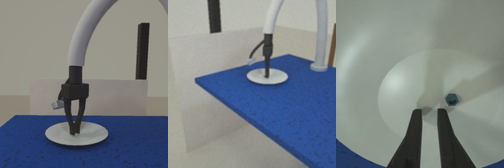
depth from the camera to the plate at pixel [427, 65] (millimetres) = 78
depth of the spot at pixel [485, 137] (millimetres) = 109
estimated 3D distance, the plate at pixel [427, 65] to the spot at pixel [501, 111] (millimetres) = 83
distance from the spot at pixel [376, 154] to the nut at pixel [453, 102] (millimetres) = 103
